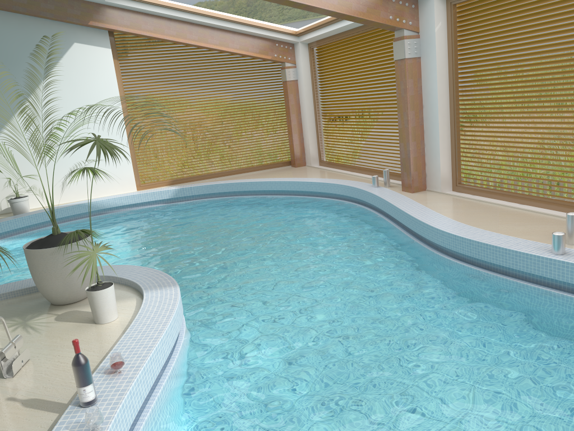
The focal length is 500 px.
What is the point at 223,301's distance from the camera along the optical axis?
5.38m

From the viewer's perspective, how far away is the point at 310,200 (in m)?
9.99

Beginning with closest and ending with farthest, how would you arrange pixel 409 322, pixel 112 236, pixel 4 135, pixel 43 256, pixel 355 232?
pixel 409 322 < pixel 43 256 < pixel 355 232 < pixel 112 236 < pixel 4 135

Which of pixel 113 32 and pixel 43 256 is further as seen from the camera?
pixel 113 32

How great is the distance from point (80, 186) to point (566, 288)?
10009mm

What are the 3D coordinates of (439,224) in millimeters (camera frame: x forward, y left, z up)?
(6158, -1885, -108)

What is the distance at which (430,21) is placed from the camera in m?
7.63

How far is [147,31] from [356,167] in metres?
5.54

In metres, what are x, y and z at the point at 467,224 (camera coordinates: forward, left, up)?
(6.28, -2.28, -0.12)

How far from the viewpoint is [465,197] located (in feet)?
25.0

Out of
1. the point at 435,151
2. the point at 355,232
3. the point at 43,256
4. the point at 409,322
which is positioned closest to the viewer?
the point at 409,322

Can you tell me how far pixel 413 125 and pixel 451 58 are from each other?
1.17 meters

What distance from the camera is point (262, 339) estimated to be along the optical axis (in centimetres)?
443

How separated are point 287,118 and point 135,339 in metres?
9.65

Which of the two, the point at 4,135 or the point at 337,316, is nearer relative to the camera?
the point at 337,316

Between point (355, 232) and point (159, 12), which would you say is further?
point (159, 12)

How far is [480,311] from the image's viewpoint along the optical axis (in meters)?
4.51

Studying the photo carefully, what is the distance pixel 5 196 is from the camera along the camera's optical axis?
1081 cm

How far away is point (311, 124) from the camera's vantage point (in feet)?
41.2

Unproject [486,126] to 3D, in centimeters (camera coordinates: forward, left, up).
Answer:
(757, -304, 135)

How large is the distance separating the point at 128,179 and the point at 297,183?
164 inches

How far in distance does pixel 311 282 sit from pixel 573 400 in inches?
117

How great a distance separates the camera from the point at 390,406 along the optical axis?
3.31 m
